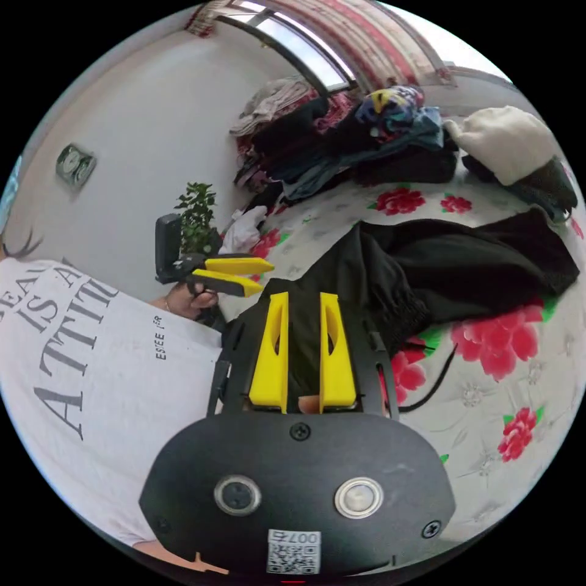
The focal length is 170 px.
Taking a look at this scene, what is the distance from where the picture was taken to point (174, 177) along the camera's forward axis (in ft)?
2.517

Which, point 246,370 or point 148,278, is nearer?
point 246,370

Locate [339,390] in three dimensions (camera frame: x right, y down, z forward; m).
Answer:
(0.017, 0.036, 0.060)

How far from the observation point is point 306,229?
0.517 m

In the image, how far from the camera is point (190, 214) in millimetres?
724

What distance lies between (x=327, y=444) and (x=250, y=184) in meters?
1.279

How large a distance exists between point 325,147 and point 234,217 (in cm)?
81.9

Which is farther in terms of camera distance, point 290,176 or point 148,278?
point 148,278

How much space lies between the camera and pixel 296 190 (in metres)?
0.609

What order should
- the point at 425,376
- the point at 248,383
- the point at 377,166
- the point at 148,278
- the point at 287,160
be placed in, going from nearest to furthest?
the point at 248,383, the point at 425,376, the point at 377,166, the point at 287,160, the point at 148,278

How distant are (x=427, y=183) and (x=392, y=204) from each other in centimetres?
13.0

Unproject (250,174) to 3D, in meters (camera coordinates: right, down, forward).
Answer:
(-0.282, -0.785, 0.906)

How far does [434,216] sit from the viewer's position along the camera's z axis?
25.8 centimetres

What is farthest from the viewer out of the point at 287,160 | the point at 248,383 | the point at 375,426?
the point at 287,160

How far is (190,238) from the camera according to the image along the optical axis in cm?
65.2

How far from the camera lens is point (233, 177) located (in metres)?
1.000

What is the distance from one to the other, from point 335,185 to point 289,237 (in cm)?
28.6

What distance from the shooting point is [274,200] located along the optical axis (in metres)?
0.836

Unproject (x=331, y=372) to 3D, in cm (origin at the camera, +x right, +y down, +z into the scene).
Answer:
(1.5, 3.1, 6.8)

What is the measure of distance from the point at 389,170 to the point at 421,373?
510 millimetres

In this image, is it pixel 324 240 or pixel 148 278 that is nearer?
pixel 324 240

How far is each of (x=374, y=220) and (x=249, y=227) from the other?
49.4cm

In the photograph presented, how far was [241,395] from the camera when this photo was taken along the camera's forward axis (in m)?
0.059
